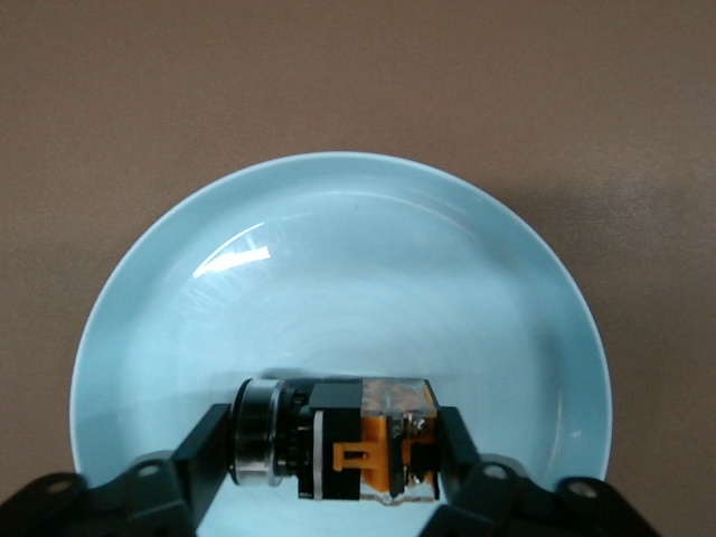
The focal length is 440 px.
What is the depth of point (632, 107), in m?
0.16
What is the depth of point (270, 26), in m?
0.16
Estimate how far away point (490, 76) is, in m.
0.16
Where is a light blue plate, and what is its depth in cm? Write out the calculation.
Location: (331, 263)
Opposite edges: (90, 318), (592, 320)
Size in pixels = sqrt((592 - 90)^2 + (320 - 318)^2) = 502 px
True size: about 16.9 cm
Distance from the camera = focal length * true size / size in pixels = 440 * 16.9 / 502 = 14.8 cm
